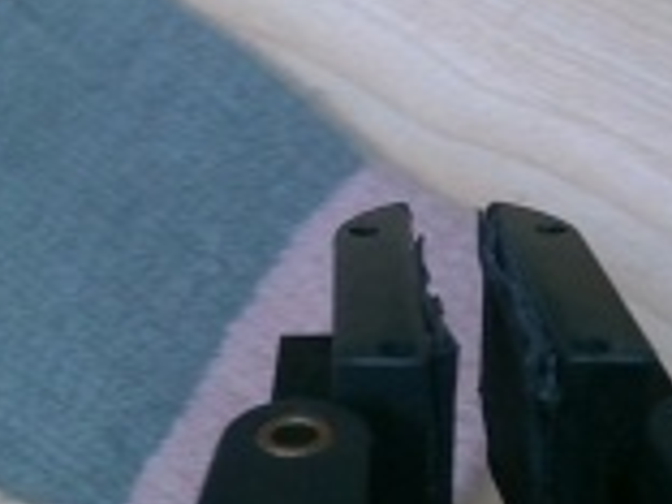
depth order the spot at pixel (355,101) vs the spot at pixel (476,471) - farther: the spot at pixel (355,101)
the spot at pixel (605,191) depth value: 18 cm
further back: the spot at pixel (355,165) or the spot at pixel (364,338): the spot at pixel (355,165)
